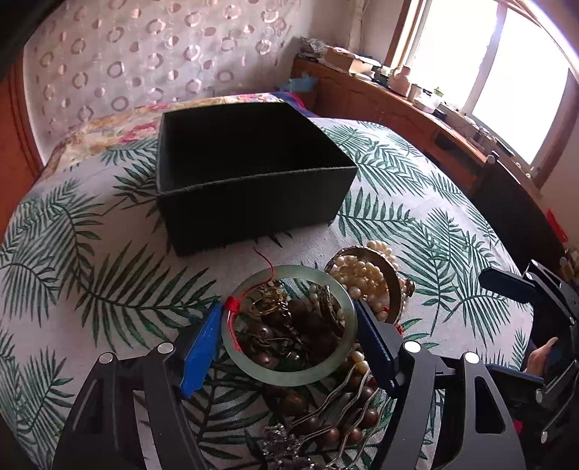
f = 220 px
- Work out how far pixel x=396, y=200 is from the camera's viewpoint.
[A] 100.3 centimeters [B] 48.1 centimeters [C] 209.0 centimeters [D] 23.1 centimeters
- D
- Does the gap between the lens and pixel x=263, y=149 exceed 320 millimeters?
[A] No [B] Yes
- A
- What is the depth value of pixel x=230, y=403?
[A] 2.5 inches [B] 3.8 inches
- B
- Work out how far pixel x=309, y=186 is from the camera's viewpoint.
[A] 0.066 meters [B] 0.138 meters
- B
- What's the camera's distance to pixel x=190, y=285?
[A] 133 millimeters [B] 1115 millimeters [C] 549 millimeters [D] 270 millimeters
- A
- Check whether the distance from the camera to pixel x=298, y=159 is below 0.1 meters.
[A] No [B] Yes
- A
